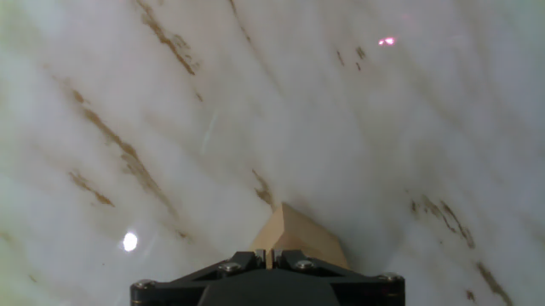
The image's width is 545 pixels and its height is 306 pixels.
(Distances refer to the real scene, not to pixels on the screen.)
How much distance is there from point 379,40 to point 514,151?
154 mm

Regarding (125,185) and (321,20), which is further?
(125,185)

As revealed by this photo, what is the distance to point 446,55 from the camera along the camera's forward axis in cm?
31.4

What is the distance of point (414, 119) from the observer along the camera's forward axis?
1.062ft

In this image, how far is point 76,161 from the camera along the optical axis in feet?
1.056

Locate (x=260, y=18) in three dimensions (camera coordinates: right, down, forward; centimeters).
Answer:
(-1.2, -10.3, 30.3)

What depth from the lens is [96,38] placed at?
0.989 feet

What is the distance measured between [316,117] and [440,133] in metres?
0.107

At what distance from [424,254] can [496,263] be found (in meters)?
0.069

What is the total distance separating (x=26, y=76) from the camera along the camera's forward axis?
0.306 metres

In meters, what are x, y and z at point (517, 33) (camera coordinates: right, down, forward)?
(0.196, -0.094, 0.312)

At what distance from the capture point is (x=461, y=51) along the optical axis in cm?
31.4

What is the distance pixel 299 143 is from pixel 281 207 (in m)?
0.057

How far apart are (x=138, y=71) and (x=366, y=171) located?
206 mm

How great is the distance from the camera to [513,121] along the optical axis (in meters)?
0.327

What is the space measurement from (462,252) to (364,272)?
9.1 centimetres

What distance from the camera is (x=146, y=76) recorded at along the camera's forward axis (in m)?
0.309

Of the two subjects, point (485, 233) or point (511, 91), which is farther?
point (485, 233)

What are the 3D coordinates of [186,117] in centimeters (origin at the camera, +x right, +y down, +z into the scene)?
(-7.3, -2.6, 31.7)

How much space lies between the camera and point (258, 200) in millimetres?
335

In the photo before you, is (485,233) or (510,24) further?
(485,233)
